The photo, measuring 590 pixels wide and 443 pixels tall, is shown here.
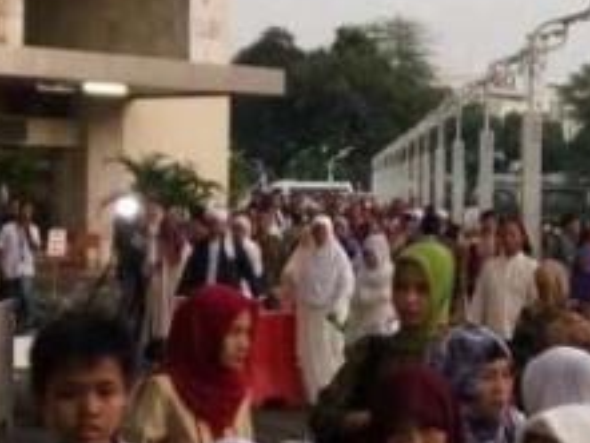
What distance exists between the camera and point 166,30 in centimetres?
3921

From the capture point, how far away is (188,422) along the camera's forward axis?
17.9ft

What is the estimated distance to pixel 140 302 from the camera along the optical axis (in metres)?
20.3

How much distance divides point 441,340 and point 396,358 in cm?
24

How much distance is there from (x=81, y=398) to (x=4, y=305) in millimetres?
10664

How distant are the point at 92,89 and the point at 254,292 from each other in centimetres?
1800

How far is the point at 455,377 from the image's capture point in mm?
5988

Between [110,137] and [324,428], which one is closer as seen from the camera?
[324,428]

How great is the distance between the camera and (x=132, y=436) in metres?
5.36

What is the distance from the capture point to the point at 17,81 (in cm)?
3537

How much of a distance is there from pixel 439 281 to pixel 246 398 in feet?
4.93

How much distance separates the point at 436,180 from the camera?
55.9m

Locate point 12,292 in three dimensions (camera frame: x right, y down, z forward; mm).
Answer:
(-3415, 852, 23386)

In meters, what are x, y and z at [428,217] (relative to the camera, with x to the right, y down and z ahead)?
(1.48, -0.04, 22.02)

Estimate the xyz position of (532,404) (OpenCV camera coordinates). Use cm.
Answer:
(78, 60, 650)

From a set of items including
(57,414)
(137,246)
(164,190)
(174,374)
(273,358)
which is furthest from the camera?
(164,190)

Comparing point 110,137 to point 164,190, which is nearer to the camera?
point 164,190

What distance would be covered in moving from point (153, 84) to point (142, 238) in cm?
1600

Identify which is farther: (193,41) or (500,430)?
(193,41)

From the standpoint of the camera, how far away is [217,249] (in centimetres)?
1796

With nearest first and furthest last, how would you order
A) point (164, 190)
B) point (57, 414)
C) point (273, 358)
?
1. point (57, 414)
2. point (273, 358)
3. point (164, 190)

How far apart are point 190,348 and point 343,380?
0.80 m

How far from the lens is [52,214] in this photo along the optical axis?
39.6m
